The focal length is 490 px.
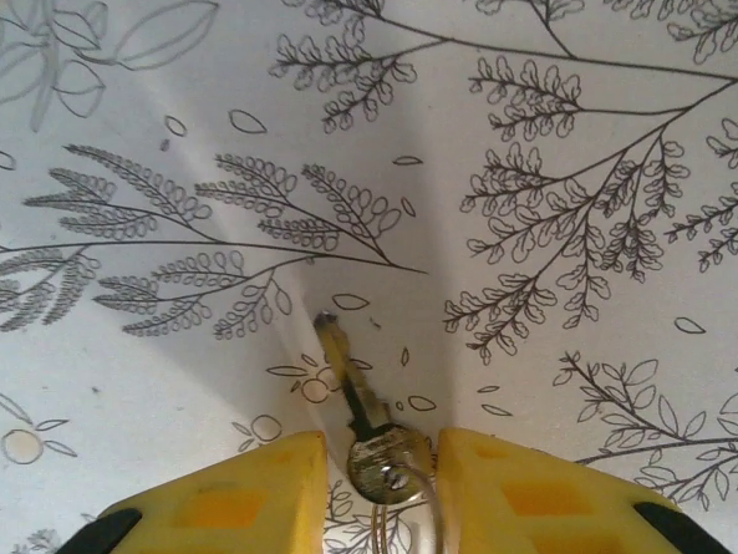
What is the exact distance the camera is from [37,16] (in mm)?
86

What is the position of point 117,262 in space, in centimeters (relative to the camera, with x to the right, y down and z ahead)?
(-4.8, -0.3, 9.3)

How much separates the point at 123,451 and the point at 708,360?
114mm

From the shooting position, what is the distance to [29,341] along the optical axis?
97 mm

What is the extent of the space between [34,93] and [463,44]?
7.8cm

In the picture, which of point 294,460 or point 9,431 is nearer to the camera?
point 294,460

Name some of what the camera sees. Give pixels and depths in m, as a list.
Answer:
- key (361,407): 0.093 m

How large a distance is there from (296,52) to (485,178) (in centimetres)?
3.9

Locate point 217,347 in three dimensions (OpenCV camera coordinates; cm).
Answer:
(-2.9, 1.4, 9.4)

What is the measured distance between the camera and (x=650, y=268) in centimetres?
8.4

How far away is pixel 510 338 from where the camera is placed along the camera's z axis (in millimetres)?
89

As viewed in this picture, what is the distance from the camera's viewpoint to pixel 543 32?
7.9cm

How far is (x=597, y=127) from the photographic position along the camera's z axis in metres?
0.081

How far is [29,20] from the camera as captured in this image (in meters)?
0.087

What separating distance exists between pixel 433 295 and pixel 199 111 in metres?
0.053

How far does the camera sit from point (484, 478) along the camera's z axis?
7.0cm
